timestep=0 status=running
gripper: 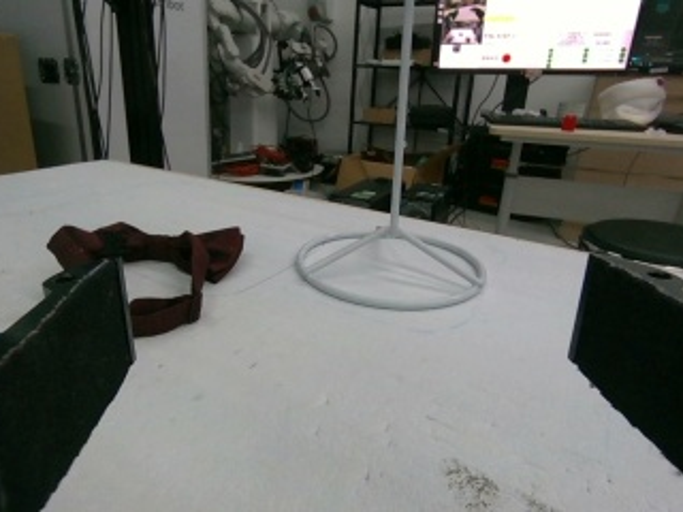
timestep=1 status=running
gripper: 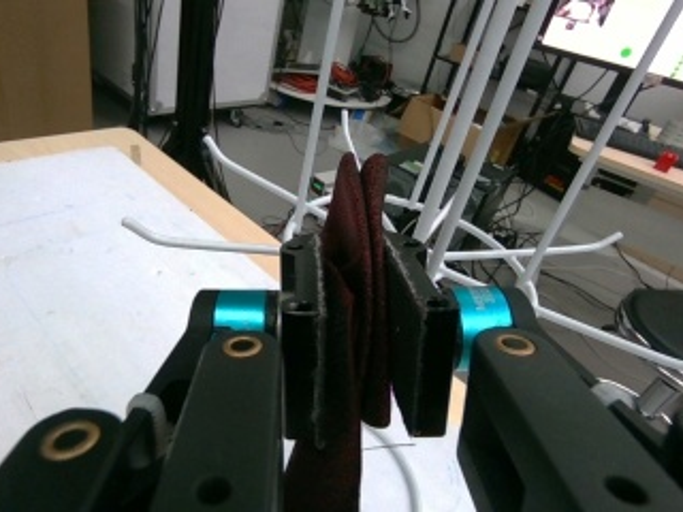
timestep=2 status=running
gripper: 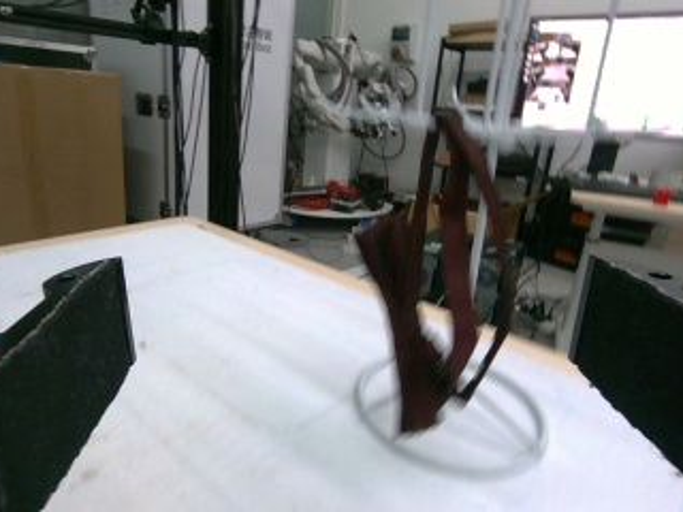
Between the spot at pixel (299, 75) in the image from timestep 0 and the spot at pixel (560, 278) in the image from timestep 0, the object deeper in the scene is the spot at pixel (299, 75) in the image from timestep 0.
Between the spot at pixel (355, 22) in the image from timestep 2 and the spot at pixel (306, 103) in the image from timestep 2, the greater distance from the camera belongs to the spot at pixel (355, 22) in the image from timestep 2.
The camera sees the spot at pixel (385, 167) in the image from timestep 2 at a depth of 3.68 m.
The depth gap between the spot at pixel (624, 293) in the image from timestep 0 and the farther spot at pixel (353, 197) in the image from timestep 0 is 1.62 m.
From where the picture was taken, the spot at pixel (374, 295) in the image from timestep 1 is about 0.10 m away.
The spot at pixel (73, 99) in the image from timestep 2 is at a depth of 1.77 m.
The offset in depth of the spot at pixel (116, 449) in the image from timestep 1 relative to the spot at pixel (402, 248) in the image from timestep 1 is -0.06 m.
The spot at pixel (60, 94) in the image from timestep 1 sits 1.74 m from the camera.
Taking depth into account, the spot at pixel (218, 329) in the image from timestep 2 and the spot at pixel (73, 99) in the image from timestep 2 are 1.79 m apart.
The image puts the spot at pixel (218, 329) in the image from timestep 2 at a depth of 0.43 m.
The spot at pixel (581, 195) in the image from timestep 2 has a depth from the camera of 1.34 m.
